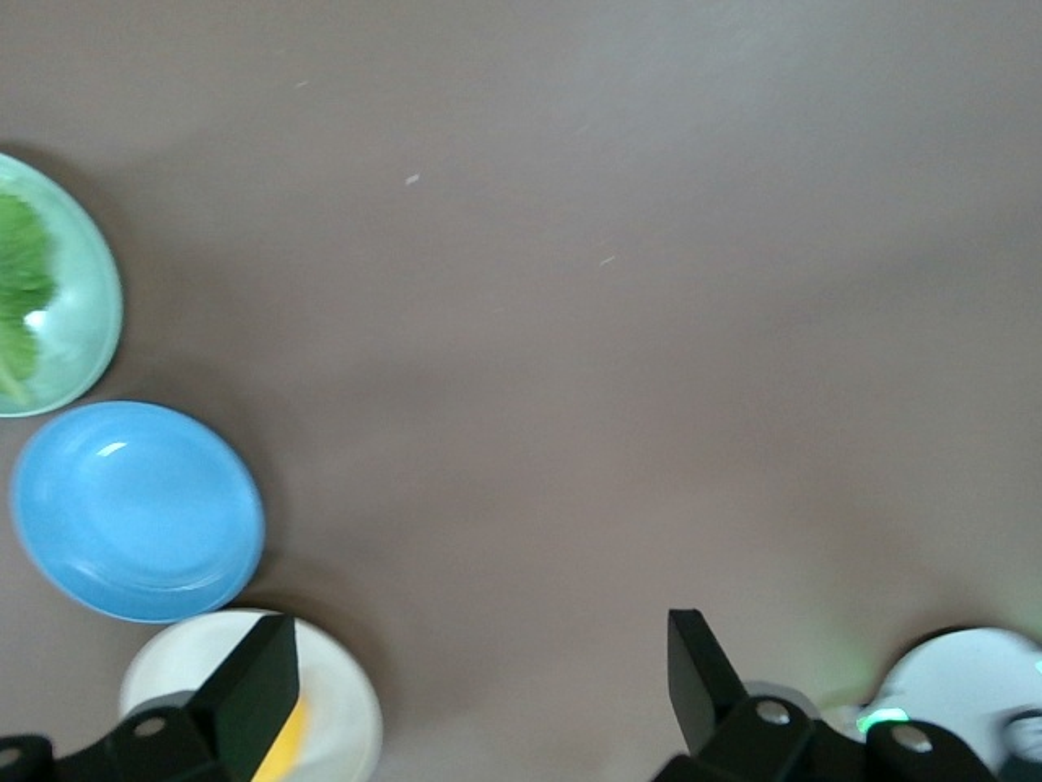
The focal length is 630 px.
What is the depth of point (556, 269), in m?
0.488
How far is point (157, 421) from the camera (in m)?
0.505
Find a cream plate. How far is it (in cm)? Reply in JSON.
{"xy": [345, 706], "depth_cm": 56.9}
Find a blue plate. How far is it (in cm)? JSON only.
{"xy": [139, 510], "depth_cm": 53.3}
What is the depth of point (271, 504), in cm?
54.2
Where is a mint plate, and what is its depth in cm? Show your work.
Position in the image: (80, 318)
Edges: (61, 188), (61, 406)
Span in pixels = 406 - 188 = 218 px
Actual span ≈ 16.6 cm
Depth = focal length * actual span / span in pixels = 630 * 16.6 / 218 = 48.0 cm
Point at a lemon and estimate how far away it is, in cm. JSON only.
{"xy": [290, 748], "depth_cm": 56.1}
